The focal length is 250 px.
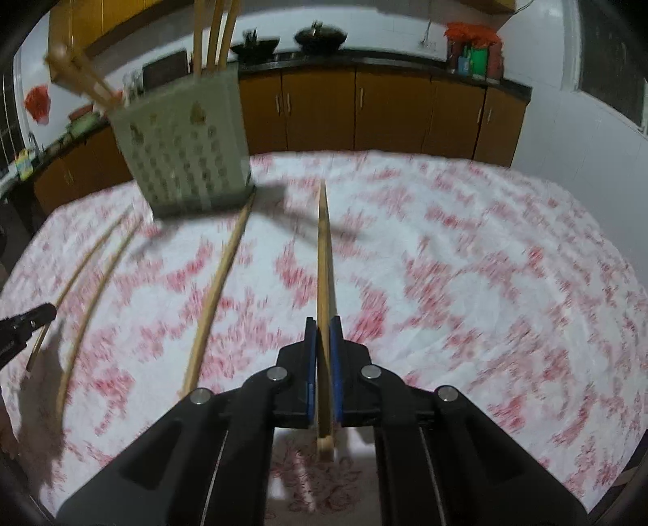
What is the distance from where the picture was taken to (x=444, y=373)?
0.423 feet

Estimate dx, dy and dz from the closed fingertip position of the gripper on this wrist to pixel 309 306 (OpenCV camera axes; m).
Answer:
(-0.010, -0.007, 0.039)

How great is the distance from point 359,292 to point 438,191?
7.57 inches

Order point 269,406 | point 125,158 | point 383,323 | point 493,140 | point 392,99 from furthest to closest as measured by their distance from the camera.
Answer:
point 493,140, point 392,99, point 125,158, point 383,323, point 269,406

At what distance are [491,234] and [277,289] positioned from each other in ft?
0.725

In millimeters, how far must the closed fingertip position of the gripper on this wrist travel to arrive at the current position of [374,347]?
38

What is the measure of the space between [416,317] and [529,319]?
0.103m

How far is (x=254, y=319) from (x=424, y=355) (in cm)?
11.4

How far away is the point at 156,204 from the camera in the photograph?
236 mm

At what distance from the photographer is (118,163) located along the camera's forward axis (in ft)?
3.978

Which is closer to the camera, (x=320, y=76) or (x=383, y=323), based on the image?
(x=383, y=323)

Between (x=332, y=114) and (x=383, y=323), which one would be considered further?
(x=332, y=114)

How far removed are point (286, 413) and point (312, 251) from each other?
0.154 m

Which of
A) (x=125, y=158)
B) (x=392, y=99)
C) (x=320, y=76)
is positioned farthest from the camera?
(x=392, y=99)

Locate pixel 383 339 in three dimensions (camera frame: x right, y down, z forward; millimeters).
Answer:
(39, 47, 148)

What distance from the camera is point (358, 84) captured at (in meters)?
1.041

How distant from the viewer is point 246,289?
0.587 feet

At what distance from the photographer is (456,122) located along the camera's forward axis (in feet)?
3.786

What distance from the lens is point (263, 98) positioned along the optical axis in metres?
1.079

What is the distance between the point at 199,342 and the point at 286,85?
1328 mm

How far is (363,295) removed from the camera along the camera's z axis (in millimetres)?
174

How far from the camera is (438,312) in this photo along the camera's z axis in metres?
0.159

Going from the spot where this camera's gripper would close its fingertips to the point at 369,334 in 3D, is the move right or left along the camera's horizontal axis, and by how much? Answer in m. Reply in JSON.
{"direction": "right", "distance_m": 0.029}

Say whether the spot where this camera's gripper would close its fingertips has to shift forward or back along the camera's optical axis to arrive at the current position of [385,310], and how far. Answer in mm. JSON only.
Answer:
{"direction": "forward", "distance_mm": 34}

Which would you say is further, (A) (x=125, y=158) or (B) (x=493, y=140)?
(B) (x=493, y=140)

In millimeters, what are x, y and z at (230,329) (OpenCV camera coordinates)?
(-62, 44, 156)

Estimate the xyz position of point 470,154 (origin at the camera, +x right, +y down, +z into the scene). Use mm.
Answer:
(964, -715, 1298)
